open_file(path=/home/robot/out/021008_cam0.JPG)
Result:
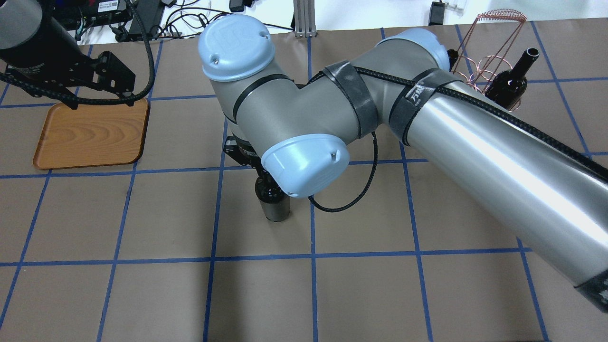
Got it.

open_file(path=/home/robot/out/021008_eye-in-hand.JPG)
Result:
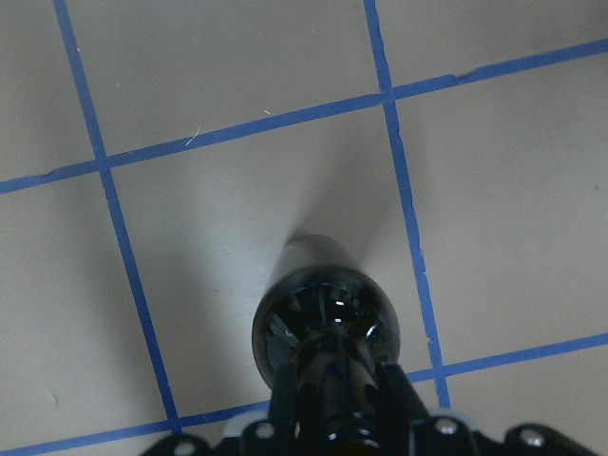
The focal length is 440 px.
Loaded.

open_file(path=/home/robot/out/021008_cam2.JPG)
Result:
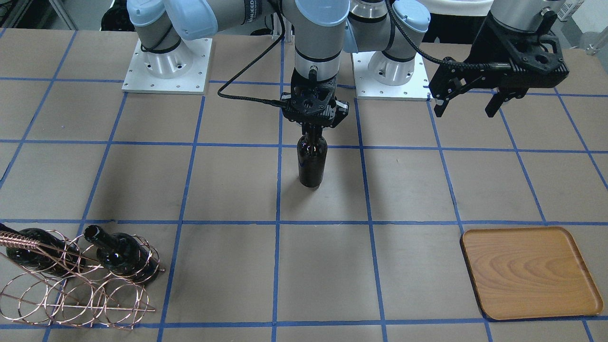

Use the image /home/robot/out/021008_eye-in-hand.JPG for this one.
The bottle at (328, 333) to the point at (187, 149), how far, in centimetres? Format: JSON {"estimate_cm": 22.9}
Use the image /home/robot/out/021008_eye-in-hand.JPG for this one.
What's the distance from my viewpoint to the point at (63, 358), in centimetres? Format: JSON {"estimate_cm": 39.3}
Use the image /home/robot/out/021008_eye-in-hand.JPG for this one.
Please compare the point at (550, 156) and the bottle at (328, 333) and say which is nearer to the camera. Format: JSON {"estimate": "bottle at (328, 333)"}
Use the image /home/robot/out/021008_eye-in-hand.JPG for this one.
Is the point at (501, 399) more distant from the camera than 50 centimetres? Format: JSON {"estimate": false}
